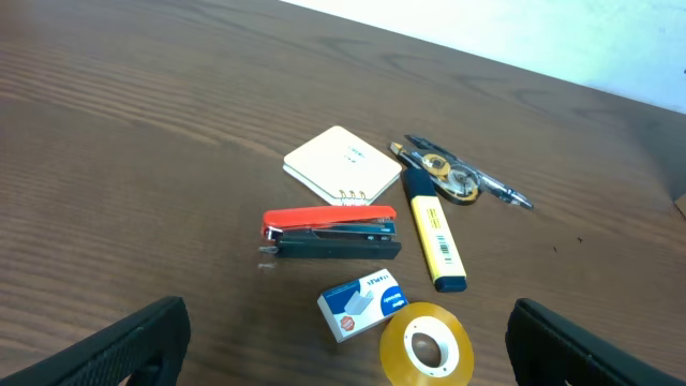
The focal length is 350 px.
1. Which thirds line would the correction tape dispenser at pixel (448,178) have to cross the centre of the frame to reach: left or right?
left
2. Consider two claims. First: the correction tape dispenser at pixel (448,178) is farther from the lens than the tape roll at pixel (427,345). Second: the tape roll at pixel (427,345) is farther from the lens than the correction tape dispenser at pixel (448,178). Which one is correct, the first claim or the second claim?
the first claim
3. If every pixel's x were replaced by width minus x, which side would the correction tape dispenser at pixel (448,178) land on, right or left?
left
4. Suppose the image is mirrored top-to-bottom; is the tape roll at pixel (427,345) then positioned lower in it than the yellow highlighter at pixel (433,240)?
no
